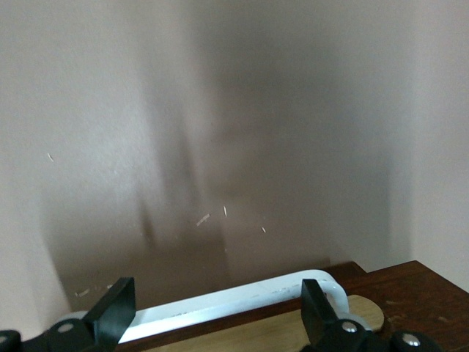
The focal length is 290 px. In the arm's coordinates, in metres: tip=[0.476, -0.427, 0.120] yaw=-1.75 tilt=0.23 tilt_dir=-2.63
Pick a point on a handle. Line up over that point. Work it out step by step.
Handle: pixel (242, 299)
Where the gripper would land: (218, 286)
Error right in the picture ≈ 0.012 m
Error up in the picture ≈ -0.002 m
Picture right, in the arm's axes = (cos(yaw), sin(yaw)) = (cos(-1.75), sin(-1.75)) = (-0.178, -0.984)
Picture up, in the arm's axes = (-sin(yaw), cos(yaw)) = (0.984, -0.178)
Move = error right × picture right + error up × picture up = 0.012 × (-0.178, -0.984) + (-0.002) × (0.984, -0.178) = (-0.004, -0.011) m
New position = tip + move = (0.476, -0.427) + (-0.004, -0.011) = (0.472, -0.438) m
Length of the move = √((-0.004)² + (-0.011)²) = 0.012 m
Lined up to begin with (within 0.02 m)? 0.012 < 0.02, so yes
